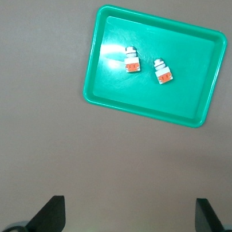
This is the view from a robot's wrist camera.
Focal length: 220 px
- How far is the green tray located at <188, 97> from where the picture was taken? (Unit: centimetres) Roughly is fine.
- About 61 centimetres.
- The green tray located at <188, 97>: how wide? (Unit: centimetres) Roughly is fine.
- My estimate is 34 centimetres.
